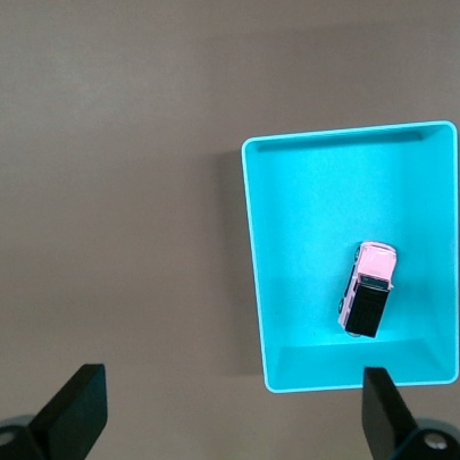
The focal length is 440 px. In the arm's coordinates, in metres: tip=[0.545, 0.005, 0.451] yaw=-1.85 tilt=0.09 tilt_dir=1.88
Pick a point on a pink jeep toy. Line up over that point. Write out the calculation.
Pink jeep toy: pixel (361, 307)
Going straight down, the gripper lands at: (279, 207)
Gap right in the image ≈ 0.107 m
Gap up in the image ≈ -0.124 m
Image right, in the arm's axes = (cos(yaw), sin(yaw)) = (cos(-1.85), sin(-1.85)) = (-0.276, -0.961)
Image up, in the arm's axes = (-sin(yaw), cos(yaw)) = (0.961, -0.276)
Move = gap right · image right + gap up · image up = 0.107 · (-0.276, -0.961) + (-0.124) · (0.961, -0.276) = (-0.149, -0.069) m
Goal = tip + move = (0.545, 0.005) + (-0.149, -0.069) = (0.396, -0.064) m
Length of the move = √((-0.149)² + (-0.069)²) = 0.164 m
Already lined up (within 0.02 m)? 0.164 ≥ 0.02, so no
